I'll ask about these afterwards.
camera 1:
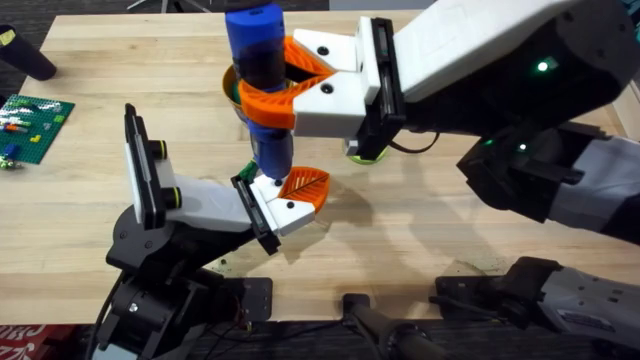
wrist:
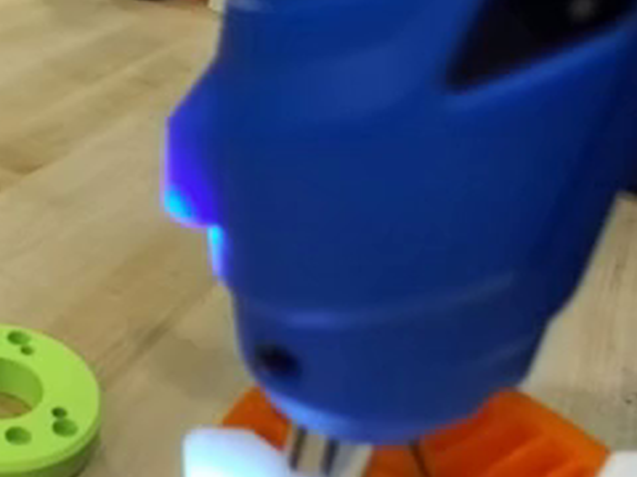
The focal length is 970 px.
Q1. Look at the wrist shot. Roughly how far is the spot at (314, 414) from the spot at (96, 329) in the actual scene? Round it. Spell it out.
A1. Thirty-five centimetres.

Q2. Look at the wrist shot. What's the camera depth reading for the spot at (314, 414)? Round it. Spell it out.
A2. Ten centimetres.

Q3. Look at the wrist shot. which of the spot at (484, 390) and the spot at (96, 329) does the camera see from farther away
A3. The spot at (96, 329).

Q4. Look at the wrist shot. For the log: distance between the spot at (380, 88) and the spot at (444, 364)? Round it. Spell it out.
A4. Three centimetres.

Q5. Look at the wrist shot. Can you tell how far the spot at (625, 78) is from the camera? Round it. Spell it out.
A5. Eight centimetres.

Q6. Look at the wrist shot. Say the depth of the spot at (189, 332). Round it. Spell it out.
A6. Forty-five centimetres.

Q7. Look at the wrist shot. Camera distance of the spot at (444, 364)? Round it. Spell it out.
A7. Ten centimetres.

